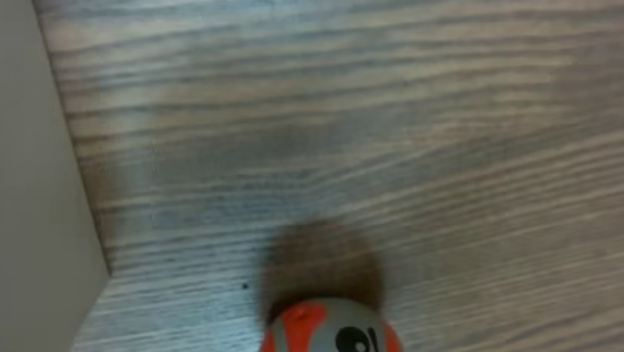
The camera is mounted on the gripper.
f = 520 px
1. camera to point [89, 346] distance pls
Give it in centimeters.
Depth: 21.5 centimeters.
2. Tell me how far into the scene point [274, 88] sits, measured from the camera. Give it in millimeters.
Around 199 millimeters.
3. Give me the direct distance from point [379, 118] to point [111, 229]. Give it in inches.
4.6 inches
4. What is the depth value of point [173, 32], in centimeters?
19.1 centimeters, roughly.
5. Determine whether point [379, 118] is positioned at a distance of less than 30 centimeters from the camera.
yes
